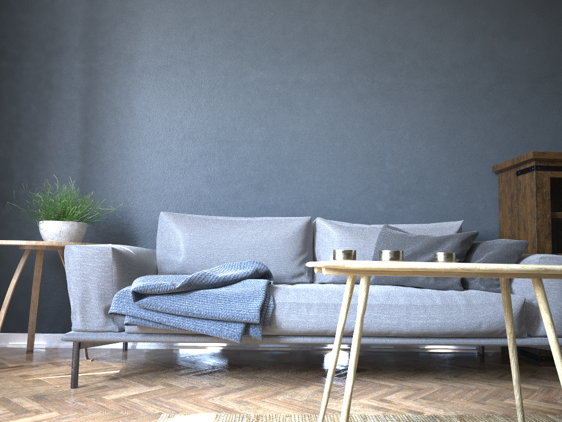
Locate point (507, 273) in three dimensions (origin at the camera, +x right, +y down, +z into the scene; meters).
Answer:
(0.63, 0.15, 1.36)

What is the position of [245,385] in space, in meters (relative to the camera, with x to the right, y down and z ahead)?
(-0.15, 0.72, 2.10)

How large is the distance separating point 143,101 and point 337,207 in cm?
138

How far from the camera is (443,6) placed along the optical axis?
3215 mm

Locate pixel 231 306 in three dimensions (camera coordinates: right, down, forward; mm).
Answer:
(-202, 360, 2001)

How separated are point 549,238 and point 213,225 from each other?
6.09 ft

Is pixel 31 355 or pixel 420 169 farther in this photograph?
pixel 420 169

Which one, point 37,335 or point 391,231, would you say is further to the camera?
point 37,335

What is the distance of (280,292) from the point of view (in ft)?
7.08

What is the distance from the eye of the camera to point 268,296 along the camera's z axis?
2101mm

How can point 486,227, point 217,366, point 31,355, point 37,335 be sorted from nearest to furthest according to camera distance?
point 217,366
point 31,355
point 37,335
point 486,227

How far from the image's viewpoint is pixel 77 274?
2.05m

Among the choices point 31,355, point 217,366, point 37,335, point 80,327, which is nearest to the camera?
point 80,327

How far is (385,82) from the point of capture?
315 centimetres

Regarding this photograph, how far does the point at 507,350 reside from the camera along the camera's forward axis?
2956mm

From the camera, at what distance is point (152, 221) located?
2.98 meters

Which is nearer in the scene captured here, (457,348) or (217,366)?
(217,366)

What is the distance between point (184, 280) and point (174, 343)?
1.04m

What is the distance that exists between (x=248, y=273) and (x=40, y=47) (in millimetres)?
2037

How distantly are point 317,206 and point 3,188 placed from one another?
1.91 meters

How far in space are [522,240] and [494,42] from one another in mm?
1565

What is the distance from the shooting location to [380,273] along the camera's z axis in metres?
1.33

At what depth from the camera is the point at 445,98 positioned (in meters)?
3.17
